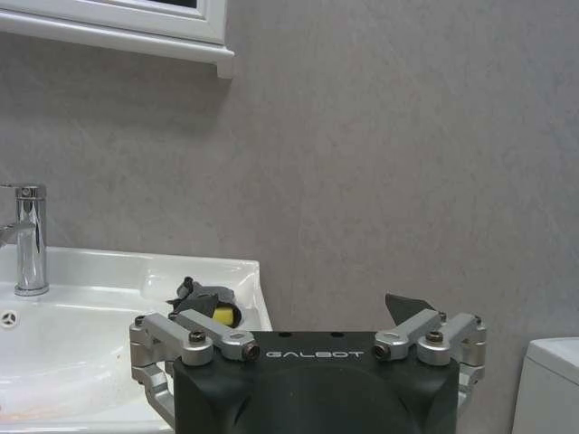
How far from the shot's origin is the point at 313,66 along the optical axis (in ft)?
2.410

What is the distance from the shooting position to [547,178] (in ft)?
2.787

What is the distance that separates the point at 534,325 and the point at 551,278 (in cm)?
12.6

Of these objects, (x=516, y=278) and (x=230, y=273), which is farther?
(x=516, y=278)

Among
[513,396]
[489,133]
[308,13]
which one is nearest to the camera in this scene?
[308,13]

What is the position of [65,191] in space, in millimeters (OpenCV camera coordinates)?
(-427, -54, 679)

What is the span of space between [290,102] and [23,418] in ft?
2.252

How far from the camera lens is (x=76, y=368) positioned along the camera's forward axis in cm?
55.7

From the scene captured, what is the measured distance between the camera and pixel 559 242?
2.853ft

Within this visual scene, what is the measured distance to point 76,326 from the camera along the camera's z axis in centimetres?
57.8

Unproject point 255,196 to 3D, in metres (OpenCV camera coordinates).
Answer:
(-0.063, -0.047, 0.740)

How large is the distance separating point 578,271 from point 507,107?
0.459 meters

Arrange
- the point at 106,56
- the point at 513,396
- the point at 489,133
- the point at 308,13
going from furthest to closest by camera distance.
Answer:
the point at 513,396 → the point at 489,133 → the point at 308,13 → the point at 106,56

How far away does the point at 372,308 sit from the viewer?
0.806 meters

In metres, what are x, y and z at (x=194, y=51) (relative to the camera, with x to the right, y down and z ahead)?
(-0.154, -0.282, 0.592)

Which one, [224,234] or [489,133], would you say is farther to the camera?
[489,133]

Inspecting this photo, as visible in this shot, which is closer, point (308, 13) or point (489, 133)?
point (308, 13)

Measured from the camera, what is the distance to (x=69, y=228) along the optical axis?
686 millimetres

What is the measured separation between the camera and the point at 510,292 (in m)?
0.860

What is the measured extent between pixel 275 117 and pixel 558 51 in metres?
0.694

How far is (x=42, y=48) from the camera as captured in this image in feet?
2.131

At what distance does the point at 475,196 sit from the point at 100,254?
2.704ft

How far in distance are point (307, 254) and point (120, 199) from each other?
398mm
